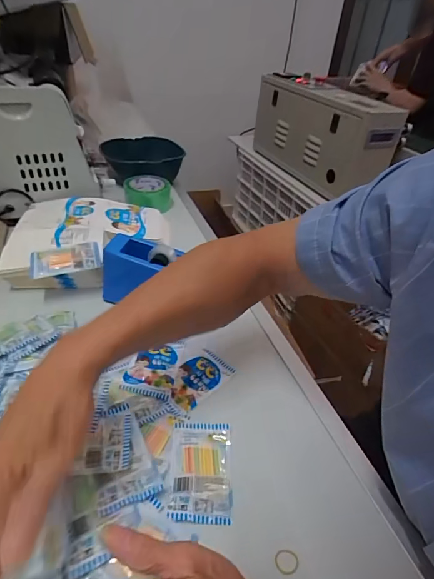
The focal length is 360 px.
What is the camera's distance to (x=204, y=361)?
49.4cm

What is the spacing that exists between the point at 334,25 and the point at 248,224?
4.338ft

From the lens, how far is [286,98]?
1256 mm

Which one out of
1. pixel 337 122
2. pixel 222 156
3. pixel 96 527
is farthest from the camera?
pixel 222 156

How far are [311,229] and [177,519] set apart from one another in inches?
11.56

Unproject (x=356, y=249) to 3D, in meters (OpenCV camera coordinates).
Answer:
(0.110, -0.032, 0.285)

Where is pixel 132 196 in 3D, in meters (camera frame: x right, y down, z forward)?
(-0.187, -0.208, 0.806)

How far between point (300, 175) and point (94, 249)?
0.86m

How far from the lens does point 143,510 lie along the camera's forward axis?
0.34 m

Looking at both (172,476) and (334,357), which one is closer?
(172,476)

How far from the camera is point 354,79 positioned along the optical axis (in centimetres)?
176.5

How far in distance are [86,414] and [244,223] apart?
4.595 ft

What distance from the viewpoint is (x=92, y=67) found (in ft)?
4.13

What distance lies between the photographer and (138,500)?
34.0 cm

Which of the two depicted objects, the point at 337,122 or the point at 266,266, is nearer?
the point at 266,266

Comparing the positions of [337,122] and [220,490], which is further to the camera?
[337,122]

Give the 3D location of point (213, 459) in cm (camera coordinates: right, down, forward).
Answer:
(-0.4, 18.3, 39.0)

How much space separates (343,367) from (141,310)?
85.1 centimetres

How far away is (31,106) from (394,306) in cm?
70.0

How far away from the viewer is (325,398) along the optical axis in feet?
1.50

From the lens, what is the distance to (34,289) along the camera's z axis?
0.60 meters

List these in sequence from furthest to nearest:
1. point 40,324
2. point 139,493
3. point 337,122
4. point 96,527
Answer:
point 337,122 → point 40,324 → point 139,493 → point 96,527

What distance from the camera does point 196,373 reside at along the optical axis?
0.47m
